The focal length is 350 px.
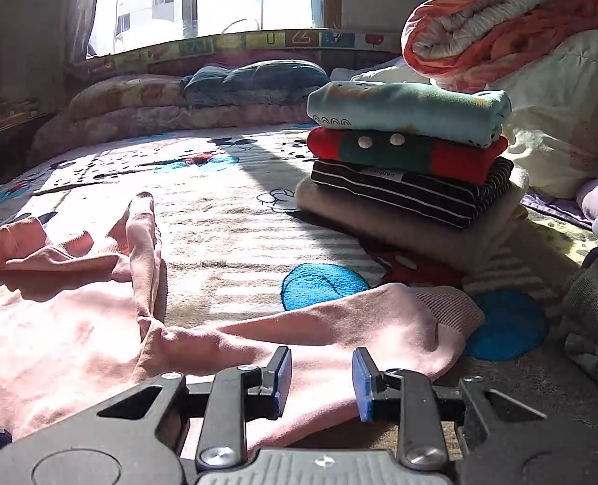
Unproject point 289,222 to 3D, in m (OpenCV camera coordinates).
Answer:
(-0.011, -0.023, 0.402)

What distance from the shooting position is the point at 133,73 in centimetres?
149.2

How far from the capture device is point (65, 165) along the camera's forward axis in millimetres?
912

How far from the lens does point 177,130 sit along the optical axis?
119.7 cm

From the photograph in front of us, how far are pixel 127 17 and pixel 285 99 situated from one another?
3.788ft

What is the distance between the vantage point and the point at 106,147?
1.082 metres

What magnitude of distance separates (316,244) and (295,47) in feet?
4.867

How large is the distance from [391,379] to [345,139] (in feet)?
0.951

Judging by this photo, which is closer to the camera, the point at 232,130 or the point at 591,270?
the point at 591,270

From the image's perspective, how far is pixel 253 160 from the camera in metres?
0.679

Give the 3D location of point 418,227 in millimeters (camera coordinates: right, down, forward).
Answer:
(111, -16, 315)

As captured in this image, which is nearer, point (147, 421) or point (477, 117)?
point (147, 421)

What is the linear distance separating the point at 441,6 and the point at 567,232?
0.607m

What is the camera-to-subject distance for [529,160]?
18.57 inches

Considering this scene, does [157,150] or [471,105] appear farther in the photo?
[157,150]

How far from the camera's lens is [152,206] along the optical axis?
352mm

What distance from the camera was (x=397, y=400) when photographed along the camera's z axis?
84mm

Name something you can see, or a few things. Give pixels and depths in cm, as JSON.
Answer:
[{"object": "sleeve", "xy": [350, 325], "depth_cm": 21.7}]
